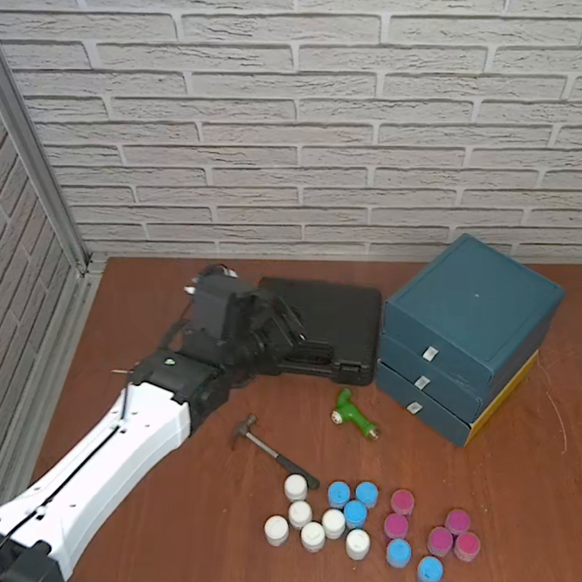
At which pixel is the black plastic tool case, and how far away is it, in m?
(294, 326), 0.749 m
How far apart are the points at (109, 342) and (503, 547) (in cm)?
76.3
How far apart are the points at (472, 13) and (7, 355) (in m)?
0.928
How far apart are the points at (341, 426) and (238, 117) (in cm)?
55.4
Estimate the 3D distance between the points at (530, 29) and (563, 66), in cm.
8.7
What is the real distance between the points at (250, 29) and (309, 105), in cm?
15.5
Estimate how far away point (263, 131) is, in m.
1.035
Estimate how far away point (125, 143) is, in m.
1.065
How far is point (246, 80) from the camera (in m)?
0.970
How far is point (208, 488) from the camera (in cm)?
92.7
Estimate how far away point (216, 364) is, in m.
0.623
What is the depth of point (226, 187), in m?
1.138
